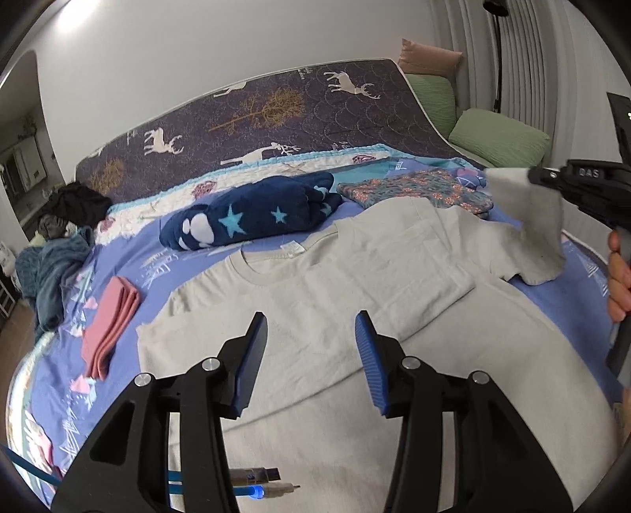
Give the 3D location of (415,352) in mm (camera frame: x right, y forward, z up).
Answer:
(98, 205, -91)

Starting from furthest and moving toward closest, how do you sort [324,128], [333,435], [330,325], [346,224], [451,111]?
[451,111]
[324,128]
[346,224]
[330,325]
[333,435]

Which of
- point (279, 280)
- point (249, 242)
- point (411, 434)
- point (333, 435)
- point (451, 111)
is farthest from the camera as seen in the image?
point (451, 111)

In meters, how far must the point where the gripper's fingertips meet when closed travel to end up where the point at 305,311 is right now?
0.137

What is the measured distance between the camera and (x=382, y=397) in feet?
0.216

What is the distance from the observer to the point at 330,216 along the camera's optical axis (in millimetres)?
437

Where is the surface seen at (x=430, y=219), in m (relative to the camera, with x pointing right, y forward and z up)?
(0.174, 0.327, 0.054)

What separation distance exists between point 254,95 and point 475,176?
3.316 feet

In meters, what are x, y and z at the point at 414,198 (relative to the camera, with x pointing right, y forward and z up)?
(0.159, 0.352, 0.091)

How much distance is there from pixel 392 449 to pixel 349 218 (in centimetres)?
32.7

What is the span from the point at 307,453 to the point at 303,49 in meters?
1.468

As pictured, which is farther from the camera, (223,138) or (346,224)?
(223,138)

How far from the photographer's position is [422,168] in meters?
0.644

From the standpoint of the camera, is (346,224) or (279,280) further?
(346,224)

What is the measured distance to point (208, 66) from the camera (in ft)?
2.927

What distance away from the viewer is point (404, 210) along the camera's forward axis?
13.41 inches

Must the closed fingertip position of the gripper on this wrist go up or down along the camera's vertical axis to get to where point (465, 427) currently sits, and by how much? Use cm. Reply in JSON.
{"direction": "down", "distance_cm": 1.7}

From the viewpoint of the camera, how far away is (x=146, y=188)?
87.9 centimetres

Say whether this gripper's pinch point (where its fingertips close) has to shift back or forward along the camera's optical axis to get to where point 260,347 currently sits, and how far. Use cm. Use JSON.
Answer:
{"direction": "back", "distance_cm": 3.1}

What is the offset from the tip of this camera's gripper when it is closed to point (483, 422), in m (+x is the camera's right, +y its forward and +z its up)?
(0.049, -0.087, -0.013)

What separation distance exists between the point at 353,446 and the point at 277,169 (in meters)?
0.790

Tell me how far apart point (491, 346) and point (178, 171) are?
1.139 m

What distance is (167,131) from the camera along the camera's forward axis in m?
0.934

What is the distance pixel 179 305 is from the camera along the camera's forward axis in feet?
0.962

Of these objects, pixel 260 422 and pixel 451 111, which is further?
pixel 451 111

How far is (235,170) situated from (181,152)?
404 mm

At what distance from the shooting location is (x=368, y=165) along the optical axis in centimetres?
74.2
